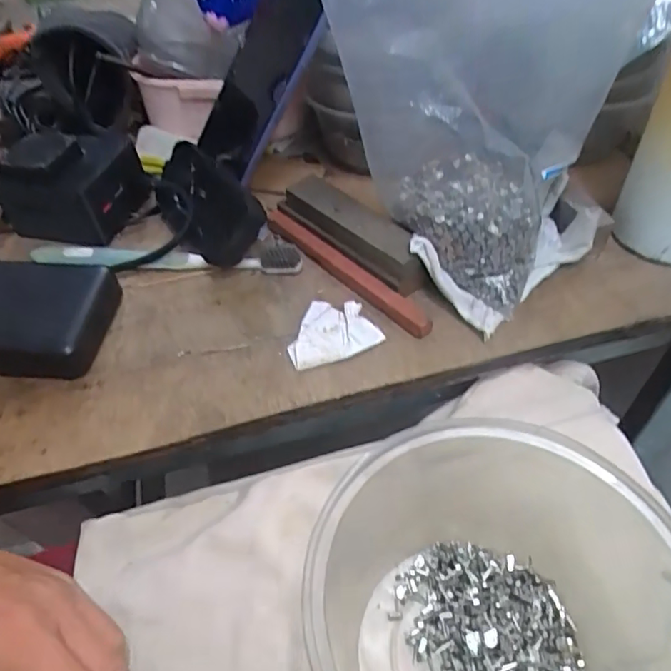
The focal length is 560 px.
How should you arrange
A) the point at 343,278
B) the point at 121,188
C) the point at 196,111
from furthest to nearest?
1. the point at 196,111
2. the point at 121,188
3. the point at 343,278

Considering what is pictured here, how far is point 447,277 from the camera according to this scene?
33.8cm

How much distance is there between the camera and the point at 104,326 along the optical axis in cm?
32.3

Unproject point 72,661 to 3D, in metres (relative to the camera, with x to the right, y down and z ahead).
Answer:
(-0.095, 0.117, 0.202)

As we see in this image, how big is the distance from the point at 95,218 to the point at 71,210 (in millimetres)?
15

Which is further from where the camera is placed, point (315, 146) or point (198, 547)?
point (315, 146)

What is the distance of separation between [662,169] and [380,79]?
0.591 feet

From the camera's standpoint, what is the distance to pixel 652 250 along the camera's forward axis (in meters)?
0.359

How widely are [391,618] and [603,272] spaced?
0.251 m

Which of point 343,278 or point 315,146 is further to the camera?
point 315,146

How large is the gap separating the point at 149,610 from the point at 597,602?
0.208m

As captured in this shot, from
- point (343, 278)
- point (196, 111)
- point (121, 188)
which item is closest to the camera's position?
point (343, 278)

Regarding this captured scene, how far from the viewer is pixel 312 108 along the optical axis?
0.415 meters

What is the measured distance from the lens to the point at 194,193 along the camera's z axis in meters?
0.412

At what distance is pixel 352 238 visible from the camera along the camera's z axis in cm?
35.8

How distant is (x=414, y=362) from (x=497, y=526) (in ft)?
0.315

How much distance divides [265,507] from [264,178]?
0.271 metres

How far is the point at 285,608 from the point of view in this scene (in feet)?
0.845

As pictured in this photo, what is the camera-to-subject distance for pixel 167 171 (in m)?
0.413

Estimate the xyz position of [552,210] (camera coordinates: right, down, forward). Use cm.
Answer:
(14.8, -8.5, 38.3)

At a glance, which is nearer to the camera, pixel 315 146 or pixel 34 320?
pixel 34 320

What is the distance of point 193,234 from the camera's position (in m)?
0.394

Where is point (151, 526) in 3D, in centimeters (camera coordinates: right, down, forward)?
(-9.5, 9.9, 29.2)
